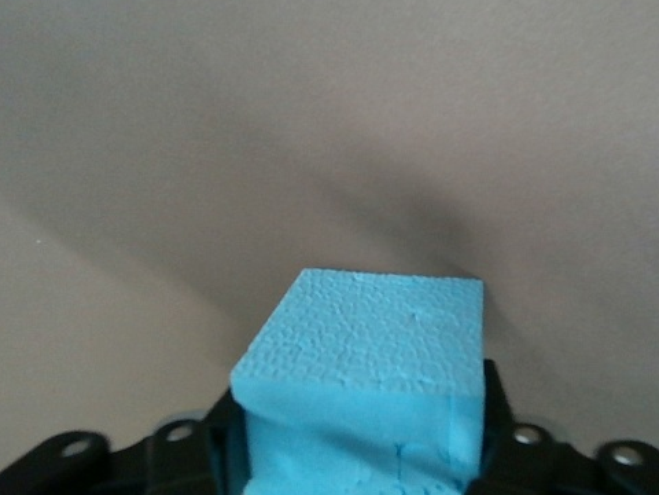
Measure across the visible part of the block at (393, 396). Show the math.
True size ≈ 5.8 cm
Edges: (235, 396), (483, 396)
Size in pixels = 483 − 235 = 248 px
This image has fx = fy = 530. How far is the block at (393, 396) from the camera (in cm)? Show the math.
Distance = focal length × true size / size in pixels = 530 × 5.8 / 248 = 12.4 cm
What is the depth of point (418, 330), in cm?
14.3
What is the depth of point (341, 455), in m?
0.12
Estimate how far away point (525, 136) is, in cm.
15.4
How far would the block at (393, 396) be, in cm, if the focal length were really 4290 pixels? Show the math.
Distance = focal length × true size / size in pixels = 4290 × 5.8 / 248 = 100.3 cm
